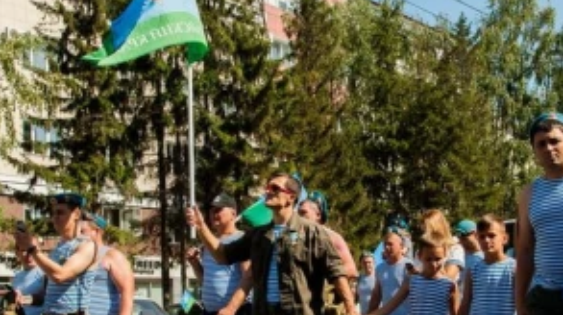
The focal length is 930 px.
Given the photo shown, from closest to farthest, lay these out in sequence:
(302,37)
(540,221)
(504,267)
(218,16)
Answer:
(540,221), (504,267), (218,16), (302,37)

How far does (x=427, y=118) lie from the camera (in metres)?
35.4

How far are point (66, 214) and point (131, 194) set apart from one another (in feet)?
63.6

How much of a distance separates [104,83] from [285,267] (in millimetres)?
19991

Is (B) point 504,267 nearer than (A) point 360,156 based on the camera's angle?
Yes

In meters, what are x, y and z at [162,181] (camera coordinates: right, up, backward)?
(-3.42, -0.70, -26.91)

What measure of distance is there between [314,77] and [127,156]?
29.2ft

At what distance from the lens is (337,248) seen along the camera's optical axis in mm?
6011

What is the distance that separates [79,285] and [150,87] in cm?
2031

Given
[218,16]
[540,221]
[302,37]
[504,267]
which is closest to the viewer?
[540,221]

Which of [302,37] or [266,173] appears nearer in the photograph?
[266,173]

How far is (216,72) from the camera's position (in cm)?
2728

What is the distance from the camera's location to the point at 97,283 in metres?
6.92

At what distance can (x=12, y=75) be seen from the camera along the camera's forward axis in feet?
61.7

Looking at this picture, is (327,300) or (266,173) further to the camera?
(266,173)

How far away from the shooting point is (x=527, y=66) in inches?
1696

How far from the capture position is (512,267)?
607cm

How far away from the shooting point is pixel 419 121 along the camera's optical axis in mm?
35690

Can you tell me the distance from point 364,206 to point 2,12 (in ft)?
48.6

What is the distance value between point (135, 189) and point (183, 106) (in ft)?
8.76

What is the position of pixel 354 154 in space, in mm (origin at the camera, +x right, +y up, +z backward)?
(2600, 97, -33040)

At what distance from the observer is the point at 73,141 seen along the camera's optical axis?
24783mm

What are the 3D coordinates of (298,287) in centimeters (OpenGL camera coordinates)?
(11, -81, -574)
